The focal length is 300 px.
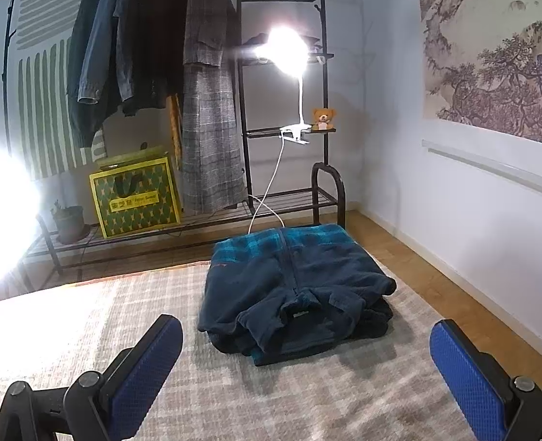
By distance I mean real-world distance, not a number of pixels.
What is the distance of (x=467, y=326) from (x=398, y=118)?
94.9cm

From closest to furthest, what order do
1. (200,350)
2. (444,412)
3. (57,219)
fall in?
(444,412), (200,350), (57,219)

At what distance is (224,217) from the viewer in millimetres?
1263

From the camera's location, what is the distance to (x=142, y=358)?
78mm

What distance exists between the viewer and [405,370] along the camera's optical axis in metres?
0.347

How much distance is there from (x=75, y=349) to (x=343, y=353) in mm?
468

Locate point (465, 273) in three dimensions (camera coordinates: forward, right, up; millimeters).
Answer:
(927, 713, -194)

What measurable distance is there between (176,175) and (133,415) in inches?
44.37

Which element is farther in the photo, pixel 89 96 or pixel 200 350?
pixel 89 96

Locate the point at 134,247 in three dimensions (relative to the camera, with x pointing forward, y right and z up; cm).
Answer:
(149.4, -73.7, -14.2)

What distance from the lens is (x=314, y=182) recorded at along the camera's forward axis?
1.470 meters

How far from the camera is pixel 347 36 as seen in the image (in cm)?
142.3

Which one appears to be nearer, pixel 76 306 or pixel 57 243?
pixel 76 306

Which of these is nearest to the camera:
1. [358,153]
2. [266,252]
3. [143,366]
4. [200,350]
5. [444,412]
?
[143,366]

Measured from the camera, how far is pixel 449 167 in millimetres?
955

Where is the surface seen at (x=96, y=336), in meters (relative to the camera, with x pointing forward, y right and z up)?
(0.461, -0.330, -0.209)

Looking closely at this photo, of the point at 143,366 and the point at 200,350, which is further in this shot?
the point at 200,350

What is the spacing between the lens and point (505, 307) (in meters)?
0.720

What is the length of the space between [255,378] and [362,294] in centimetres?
20.7

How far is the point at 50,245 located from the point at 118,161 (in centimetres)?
58.3

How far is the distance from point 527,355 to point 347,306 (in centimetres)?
70.9

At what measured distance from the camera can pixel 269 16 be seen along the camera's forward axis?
4.394 ft

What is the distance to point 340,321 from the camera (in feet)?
1.355
